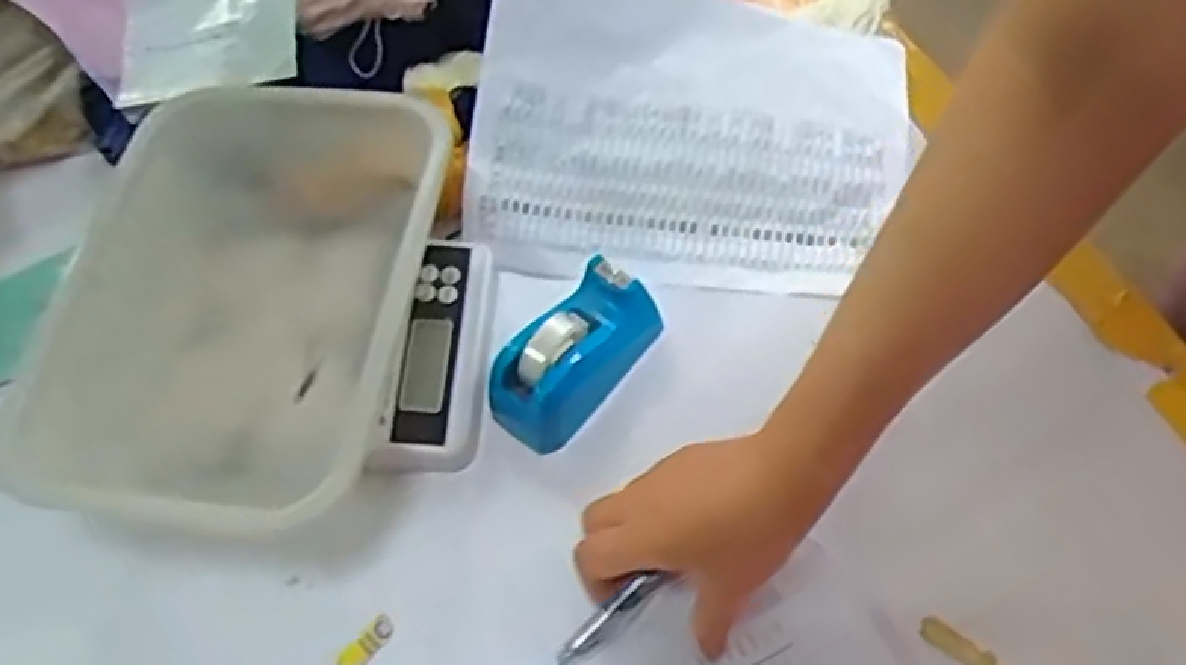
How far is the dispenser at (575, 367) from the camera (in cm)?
59.6
